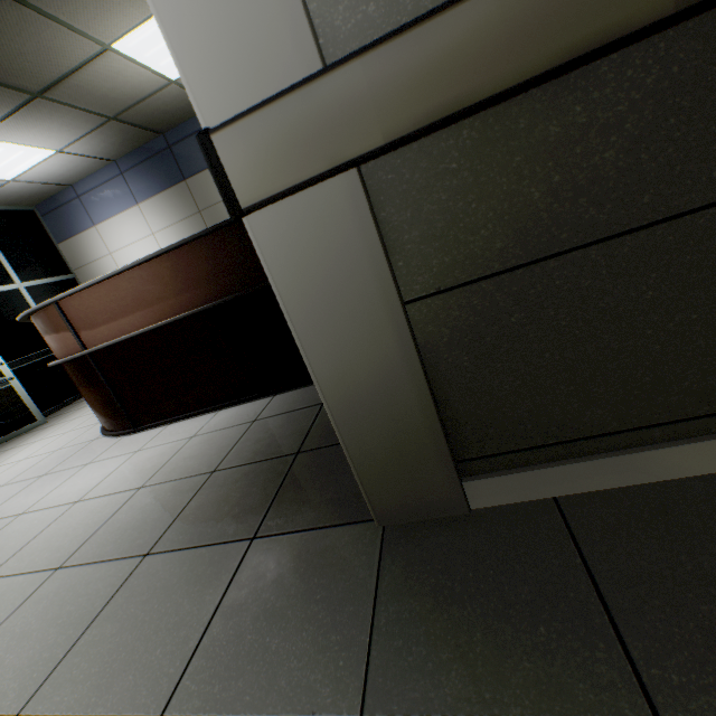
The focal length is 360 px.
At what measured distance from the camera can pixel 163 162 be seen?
18.7 ft

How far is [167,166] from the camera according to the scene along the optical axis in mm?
5723

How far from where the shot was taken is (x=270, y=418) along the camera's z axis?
7.44ft

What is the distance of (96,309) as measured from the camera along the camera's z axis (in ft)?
8.70

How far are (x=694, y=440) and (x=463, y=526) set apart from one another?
0.61m

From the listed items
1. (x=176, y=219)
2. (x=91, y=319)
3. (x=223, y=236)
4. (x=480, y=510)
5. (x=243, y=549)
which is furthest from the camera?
(x=176, y=219)

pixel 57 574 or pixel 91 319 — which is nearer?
pixel 57 574

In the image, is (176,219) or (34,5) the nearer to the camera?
(34,5)

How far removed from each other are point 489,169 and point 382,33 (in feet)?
1.10

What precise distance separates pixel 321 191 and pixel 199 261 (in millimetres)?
1885

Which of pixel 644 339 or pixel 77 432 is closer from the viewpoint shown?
pixel 644 339

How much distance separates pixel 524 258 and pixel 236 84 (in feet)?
2.35

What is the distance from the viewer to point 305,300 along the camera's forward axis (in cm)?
89

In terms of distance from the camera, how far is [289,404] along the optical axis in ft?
7.82

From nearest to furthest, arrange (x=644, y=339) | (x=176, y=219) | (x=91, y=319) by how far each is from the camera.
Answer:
(x=644, y=339) < (x=91, y=319) < (x=176, y=219)

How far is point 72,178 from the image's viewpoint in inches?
230

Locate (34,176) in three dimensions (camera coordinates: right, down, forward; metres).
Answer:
(-4.80, -2.69, 5.30)

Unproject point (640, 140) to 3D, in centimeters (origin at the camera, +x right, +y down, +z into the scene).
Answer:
(55, -42, 69)

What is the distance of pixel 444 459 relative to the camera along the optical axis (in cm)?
100

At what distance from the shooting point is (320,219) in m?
0.81

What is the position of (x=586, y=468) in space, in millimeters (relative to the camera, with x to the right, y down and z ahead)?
(607, 292, 949)

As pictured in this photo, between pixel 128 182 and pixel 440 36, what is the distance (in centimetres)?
699

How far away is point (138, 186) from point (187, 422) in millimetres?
5106
